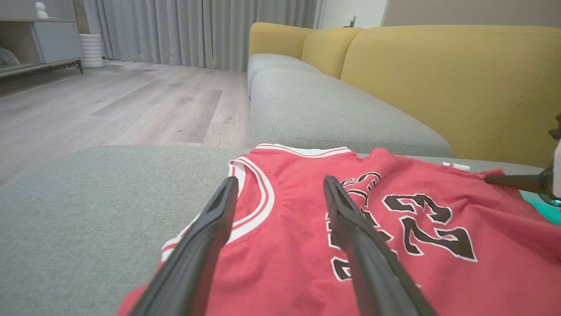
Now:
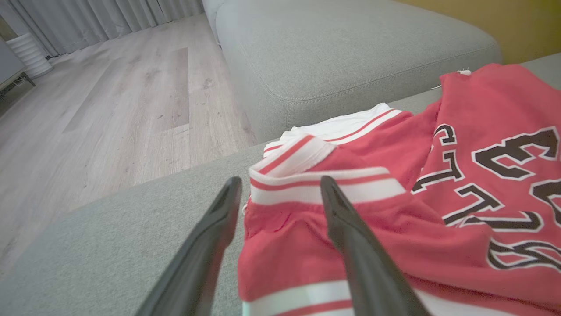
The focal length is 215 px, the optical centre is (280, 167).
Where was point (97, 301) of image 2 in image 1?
[125, 179]
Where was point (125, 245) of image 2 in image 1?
[152, 162]
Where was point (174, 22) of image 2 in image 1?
[219, 70]
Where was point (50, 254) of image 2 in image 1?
[94, 156]
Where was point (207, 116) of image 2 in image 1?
[218, 142]
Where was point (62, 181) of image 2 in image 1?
[72, 150]
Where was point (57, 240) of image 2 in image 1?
[100, 151]
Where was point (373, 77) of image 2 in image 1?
[350, 139]
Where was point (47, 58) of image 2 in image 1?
[103, 57]
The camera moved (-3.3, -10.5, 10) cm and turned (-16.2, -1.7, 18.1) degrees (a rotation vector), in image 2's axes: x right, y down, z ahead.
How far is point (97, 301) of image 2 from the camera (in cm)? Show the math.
In image 1: (125, 179)
Lens distortion: too large to triangulate
Depth ~ 15.7 cm
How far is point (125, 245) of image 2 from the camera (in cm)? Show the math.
In image 1: (152, 162)
Lens distortion: small
Without the rotation = (152, 162) rotated by (16.2, 1.7, -18.1) degrees = (153, 141)
Shift in y = 141 - 245 = -104 px
Pixels from centre = 141 - 167 = -26 px
Depth = (focal length * move down - pixels from centre * move ahead) / shift = (215 * (-10.5) - (-26) * 10) / (-104) = (-2257.5 - (-260)) / (-104) = -1997.5 / (-104) = 19.2 cm
